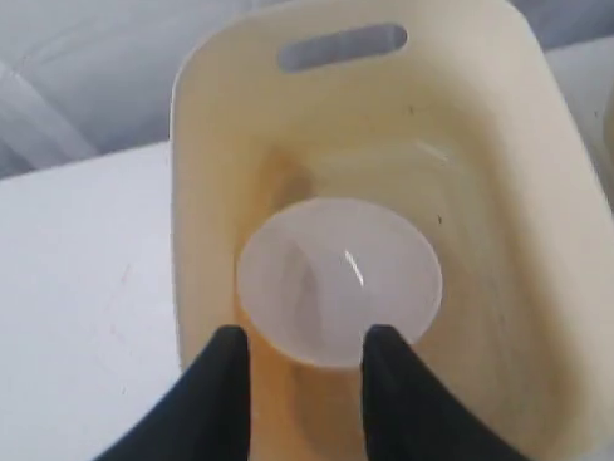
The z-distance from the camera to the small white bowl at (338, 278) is 40 cm.
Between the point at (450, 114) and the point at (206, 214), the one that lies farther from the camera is the point at (450, 114).
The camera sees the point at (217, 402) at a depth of 9 cm.
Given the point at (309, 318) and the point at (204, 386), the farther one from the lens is the point at (309, 318).
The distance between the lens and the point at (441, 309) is 39 cm.
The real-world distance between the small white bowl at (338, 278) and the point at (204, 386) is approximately 31 cm.
